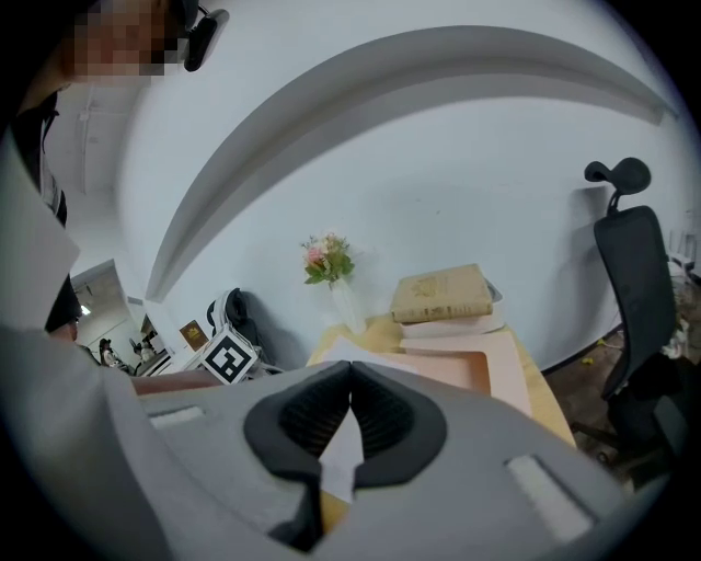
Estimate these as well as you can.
Depth-wise, of the spot at x=367, y=342 and the spot at x=392, y=307, the nearer is the spot at x=392, y=307.
As the crow flies, the spot at x=326, y=390 to the spot at x=392, y=307 is 33.3 cm.
The z-distance from the camera to the spot at x=395, y=308 is 38.4 cm.
The camera depth at the spot at x=390, y=404 is 6.7 cm.
